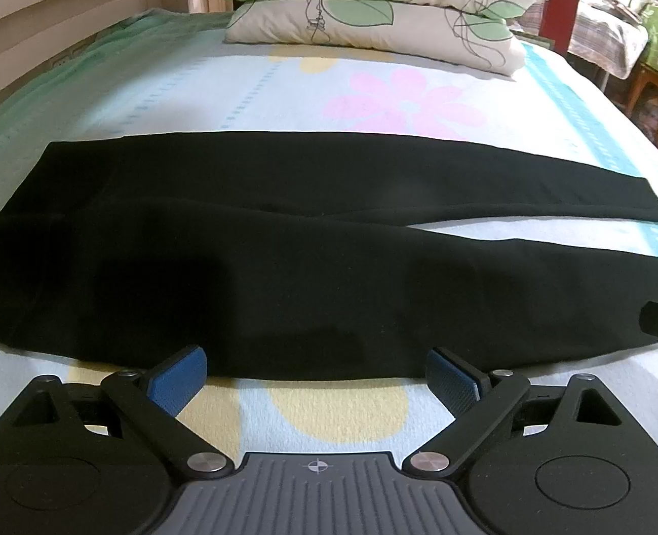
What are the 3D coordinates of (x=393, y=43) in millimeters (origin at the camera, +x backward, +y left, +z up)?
(-570, -117, 393)

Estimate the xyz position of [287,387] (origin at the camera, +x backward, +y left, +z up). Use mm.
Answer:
(-186, 21, -62)

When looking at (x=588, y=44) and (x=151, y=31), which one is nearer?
(x=151, y=31)

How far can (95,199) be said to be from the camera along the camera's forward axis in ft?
0.909

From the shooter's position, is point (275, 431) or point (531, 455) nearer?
point (531, 455)

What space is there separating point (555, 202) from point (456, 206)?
4.67 inches

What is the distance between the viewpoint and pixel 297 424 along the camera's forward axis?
0.569ft

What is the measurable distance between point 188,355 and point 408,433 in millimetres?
117

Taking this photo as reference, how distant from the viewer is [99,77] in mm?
494

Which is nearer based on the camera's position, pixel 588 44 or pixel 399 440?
pixel 399 440

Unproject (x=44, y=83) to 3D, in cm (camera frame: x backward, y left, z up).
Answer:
(-47.3, 51.1, 33.5)

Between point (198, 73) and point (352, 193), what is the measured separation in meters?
0.360

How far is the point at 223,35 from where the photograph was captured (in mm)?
643

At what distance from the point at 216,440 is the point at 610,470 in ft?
0.542

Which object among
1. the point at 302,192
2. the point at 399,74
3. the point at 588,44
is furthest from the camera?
the point at 588,44

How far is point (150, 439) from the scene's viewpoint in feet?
0.216

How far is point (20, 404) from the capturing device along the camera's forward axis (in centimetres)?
6.6

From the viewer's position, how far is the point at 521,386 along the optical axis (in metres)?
0.087

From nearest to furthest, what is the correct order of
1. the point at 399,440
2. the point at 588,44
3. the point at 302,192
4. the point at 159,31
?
the point at 399,440
the point at 302,192
the point at 159,31
the point at 588,44

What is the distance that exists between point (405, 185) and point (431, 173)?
34mm

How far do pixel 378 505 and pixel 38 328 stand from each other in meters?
0.232

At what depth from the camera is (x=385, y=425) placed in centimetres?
17.5

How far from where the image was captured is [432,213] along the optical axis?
0.929ft
